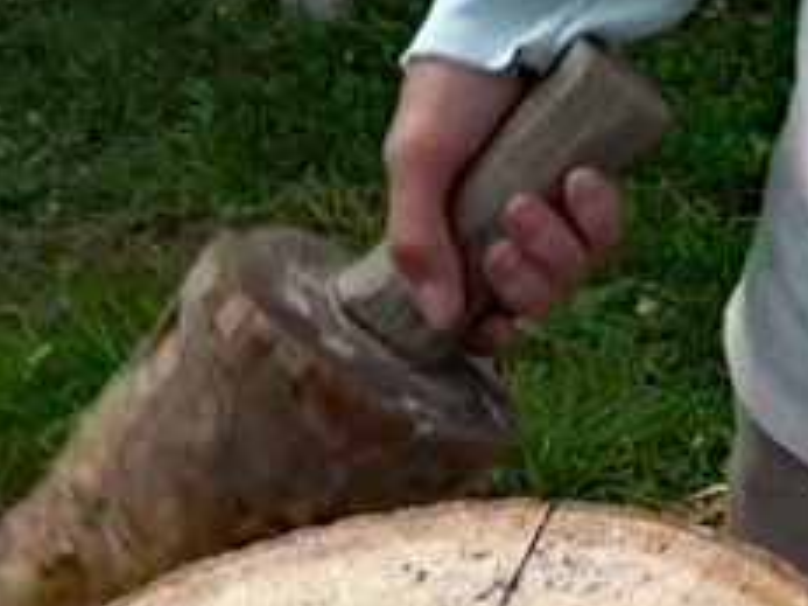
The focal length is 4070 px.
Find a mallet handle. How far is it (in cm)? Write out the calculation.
Location: (508, 169)
Opposite edges: (376, 334), (631, 68)
Size in pixels = sqrt((631 - 376)^2 + (334 - 68)^2) = 368 px
True size ≈ 15.6 cm
Distance from the camera = focal length * true size / size in pixels = 4070 * 15.6 / 368 = 172.5 cm
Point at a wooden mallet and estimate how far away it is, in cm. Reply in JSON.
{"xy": [274, 397], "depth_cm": 172.5}
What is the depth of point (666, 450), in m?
2.858
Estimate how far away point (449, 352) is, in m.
1.749
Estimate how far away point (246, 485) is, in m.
1.749
